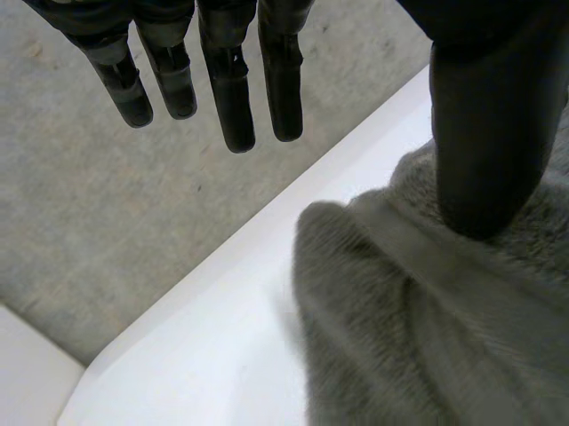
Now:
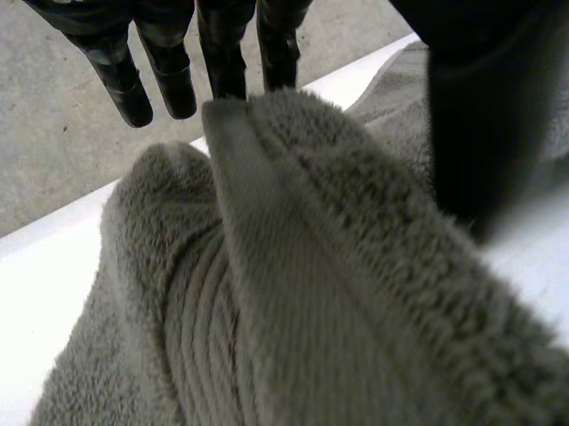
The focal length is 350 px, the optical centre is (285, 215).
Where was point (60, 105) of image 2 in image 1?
[193, 169]
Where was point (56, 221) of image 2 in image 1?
[210, 268]
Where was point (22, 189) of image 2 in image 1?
[177, 246]
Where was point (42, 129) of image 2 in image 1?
[183, 193]
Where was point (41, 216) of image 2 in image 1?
[194, 266]
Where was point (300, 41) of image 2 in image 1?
[385, 49]
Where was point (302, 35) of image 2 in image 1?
[386, 43]
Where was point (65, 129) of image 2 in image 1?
[199, 188]
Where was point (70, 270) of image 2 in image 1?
[249, 309]
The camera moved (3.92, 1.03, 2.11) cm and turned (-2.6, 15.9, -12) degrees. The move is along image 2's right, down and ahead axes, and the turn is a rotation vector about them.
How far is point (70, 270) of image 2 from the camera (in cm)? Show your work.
In image 1: (249, 309)
Lens distortion: small
With the camera's turn undone = (249, 309) rotated by (2.6, -15.9, 12) degrees = (128, 278)
Shift in x = 128 − 70 = 58 px
Pixels from centre = 128 − 285 = -157 px
Depth = (focal length × move right − pixels from centre × move ahead) ÷ shift = (350 × 3.92 − (-157) × 2.11) ÷ 58 = (1372 − (-331.27)) ÷ 58 = 1703.27 ÷ 58 = 29.4 cm
